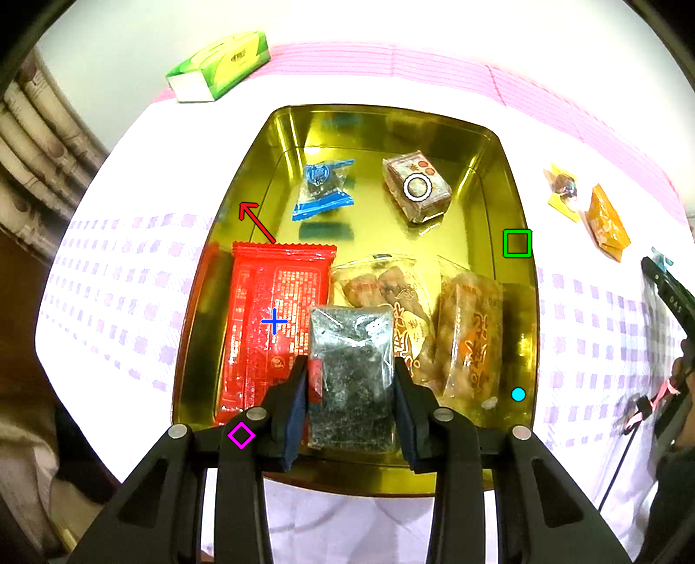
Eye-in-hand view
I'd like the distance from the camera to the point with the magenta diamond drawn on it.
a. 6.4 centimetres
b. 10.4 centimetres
a

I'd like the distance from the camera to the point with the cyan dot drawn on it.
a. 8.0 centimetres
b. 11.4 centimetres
b

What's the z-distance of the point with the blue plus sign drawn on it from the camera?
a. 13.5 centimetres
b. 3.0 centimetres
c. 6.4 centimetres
a

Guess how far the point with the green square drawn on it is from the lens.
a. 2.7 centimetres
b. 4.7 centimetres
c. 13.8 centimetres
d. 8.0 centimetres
c

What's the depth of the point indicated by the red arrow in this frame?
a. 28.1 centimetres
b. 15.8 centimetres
b

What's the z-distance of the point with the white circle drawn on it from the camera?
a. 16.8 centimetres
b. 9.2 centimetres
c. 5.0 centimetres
a

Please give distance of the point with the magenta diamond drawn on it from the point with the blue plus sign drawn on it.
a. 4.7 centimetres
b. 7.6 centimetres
b

